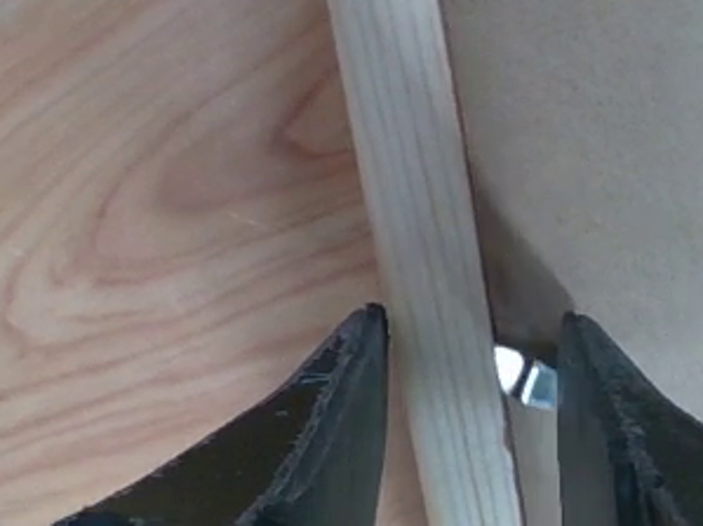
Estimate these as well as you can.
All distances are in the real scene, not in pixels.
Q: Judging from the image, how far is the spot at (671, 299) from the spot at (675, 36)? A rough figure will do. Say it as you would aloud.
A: Four centimetres.
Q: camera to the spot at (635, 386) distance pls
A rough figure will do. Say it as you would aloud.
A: Eleven centimetres.
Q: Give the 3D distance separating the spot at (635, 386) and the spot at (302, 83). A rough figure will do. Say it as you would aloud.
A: Seven centimetres.
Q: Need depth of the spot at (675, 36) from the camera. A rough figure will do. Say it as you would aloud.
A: Fourteen centimetres.
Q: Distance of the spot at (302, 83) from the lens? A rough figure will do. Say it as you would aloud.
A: Fifteen centimetres.
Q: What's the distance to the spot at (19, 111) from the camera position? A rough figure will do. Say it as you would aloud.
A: Fifteen centimetres.
